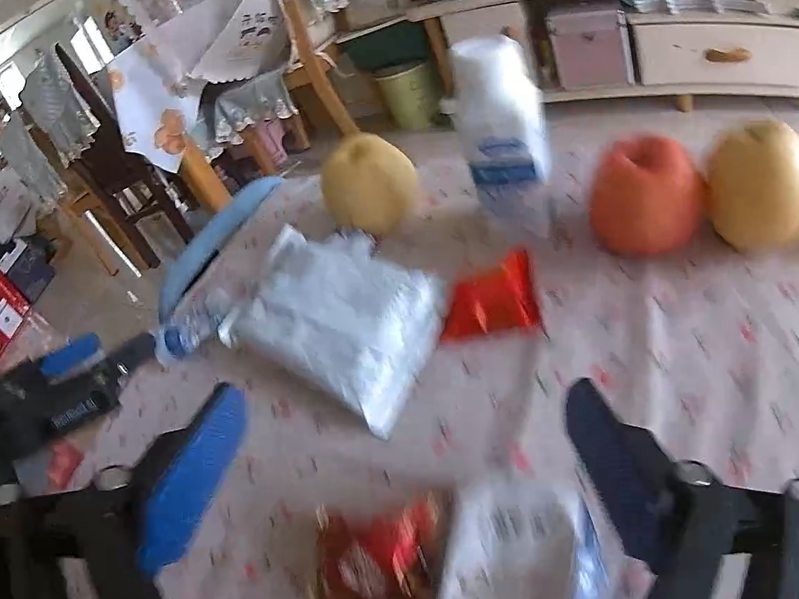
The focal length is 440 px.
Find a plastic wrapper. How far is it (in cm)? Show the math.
Position in the image: (352, 322)
Edge pixels: (304, 379), (378, 258)
Size in pixels = √((378 − 304)² + (379 − 258)²) = 142 px
Actual size ≈ 8.7 cm
Distance from the camera = focal length × actual size ÷ size in pixels = 440 × 8.7 ÷ 142 = 27.0 cm
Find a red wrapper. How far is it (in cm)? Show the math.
Position in the image: (497, 300)
Edge pixels: (451, 299), (533, 287)
Size in pixels = √((533 − 451)² + (299 − 287)²) = 83 px
Actual size ≈ 4.7 cm
Distance from the camera = focal length × actual size ÷ size in pixels = 440 × 4.7 ÷ 83 = 24.9 cm
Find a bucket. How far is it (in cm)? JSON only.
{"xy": [407, 86], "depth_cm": 138.2}
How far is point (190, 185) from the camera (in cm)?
132.4
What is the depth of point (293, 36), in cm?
115.5
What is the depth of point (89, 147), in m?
1.079
